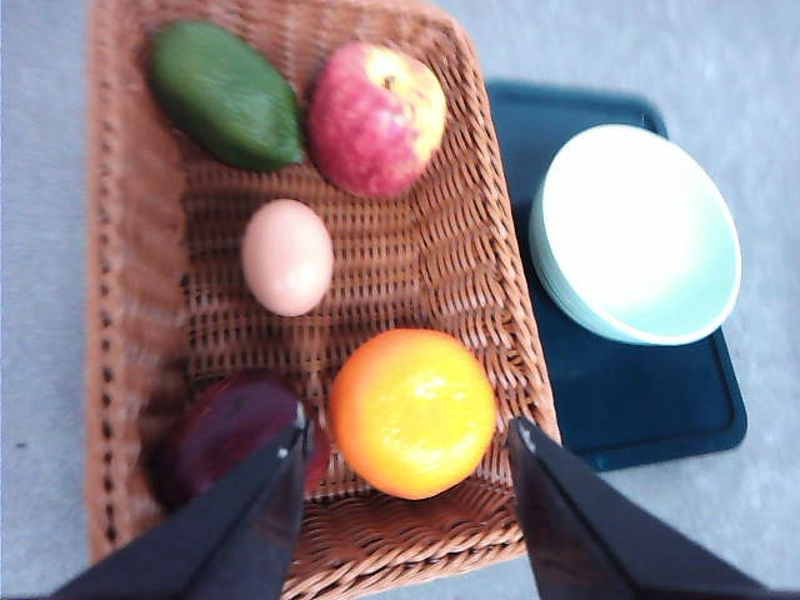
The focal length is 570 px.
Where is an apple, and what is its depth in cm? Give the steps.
Pixel: (376, 119)
Edge pixels: (352, 192), (399, 51)
Size in pixels = √((399 - 352)² + (192 - 51)²) = 149 px
True size ≈ 7.7 cm
Depth = focal length · true size / size in pixels = 570 · 7.7 / 149 = 29.5 cm
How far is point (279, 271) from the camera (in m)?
0.266
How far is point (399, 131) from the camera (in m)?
0.276
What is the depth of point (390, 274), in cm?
32.7
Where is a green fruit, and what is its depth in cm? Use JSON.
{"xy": [226, 94], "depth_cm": 26.9}
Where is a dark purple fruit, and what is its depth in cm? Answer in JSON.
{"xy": [231, 431], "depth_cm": 21.8}
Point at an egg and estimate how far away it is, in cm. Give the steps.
Pixel: (289, 256)
Edge pixels: (281, 199), (293, 317)
Size in pixels = √((293 - 281)² + (317 - 199)²) = 119 px
True size ≈ 5.9 cm
Depth = focal length · true size / size in pixels = 570 · 5.9 / 119 = 28.3 cm
